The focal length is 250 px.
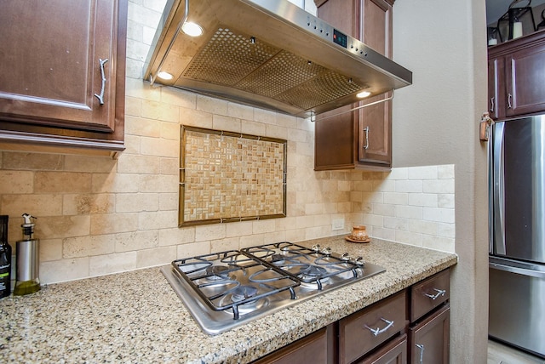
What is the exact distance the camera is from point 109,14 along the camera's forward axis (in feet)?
2.47

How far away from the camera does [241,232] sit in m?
1.44

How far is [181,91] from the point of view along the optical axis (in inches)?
48.8

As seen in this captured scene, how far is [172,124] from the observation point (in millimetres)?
1211

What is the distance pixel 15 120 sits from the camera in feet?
2.09

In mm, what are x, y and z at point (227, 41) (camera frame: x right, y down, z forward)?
(-160, -503, 884)

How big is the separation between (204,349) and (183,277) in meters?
0.44

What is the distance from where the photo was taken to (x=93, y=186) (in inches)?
40.4

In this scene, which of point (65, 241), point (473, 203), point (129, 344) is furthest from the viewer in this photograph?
point (473, 203)

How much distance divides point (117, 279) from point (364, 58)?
135 cm

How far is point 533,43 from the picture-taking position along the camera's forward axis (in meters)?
2.04

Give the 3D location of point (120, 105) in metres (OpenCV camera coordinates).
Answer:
(-0.49, -0.24, 0.79)

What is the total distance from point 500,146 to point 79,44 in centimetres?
280

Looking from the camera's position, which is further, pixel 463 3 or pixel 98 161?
pixel 463 3

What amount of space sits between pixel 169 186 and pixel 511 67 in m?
2.93

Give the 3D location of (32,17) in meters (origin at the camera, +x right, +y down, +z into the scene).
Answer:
(-0.64, -0.44, 0.66)

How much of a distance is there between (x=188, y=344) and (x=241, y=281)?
1.39 feet

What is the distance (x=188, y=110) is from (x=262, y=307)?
0.98 metres

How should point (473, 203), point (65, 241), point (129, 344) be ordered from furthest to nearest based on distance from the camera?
point (473, 203) → point (65, 241) → point (129, 344)

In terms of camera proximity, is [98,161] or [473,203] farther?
[473,203]

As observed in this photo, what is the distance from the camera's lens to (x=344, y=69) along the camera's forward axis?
3.53ft

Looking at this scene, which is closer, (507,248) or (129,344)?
(129,344)

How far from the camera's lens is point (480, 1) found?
59.9 inches
